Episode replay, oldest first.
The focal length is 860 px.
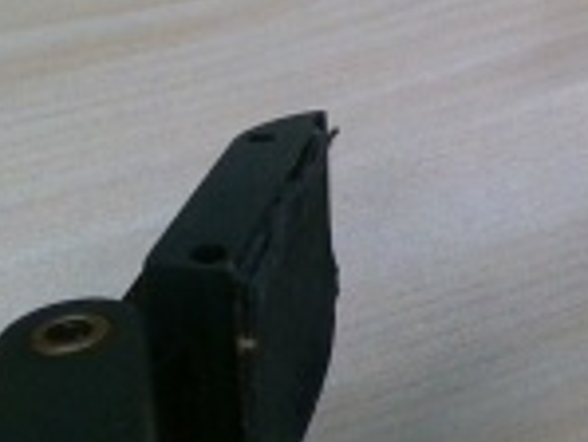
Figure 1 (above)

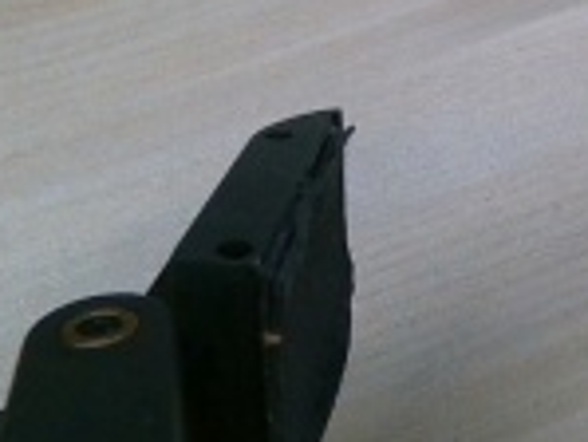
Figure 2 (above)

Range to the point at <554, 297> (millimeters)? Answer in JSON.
{"result_mm": 137}
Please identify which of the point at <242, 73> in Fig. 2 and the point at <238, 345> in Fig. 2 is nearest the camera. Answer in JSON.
{"result": "point at <238, 345> in Fig. 2"}
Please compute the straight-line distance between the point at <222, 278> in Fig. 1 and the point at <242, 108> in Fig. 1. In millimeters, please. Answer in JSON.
{"result_mm": 91}
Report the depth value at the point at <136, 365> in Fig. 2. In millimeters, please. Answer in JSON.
{"result_mm": 68}
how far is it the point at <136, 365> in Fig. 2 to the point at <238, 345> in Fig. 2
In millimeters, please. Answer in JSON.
{"result_mm": 10}
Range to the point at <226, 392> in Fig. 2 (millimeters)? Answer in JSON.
{"result_mm": 78}
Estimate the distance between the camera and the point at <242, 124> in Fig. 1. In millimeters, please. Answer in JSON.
{"result_mm": 159}
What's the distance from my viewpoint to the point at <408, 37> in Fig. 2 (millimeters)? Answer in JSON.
{"result_mm": 157}
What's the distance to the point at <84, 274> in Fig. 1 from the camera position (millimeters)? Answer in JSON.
{"result_mm": 148}
